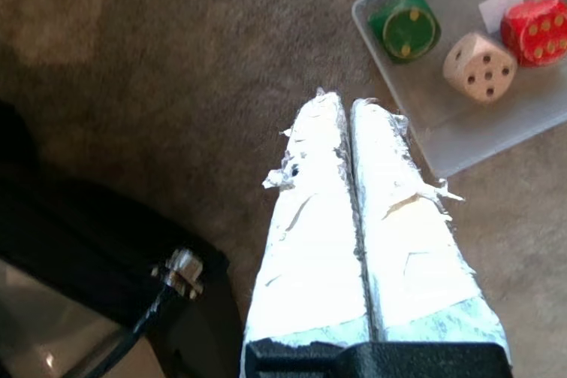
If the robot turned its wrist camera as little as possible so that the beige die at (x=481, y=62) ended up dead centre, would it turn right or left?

right

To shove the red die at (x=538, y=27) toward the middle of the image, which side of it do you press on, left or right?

right

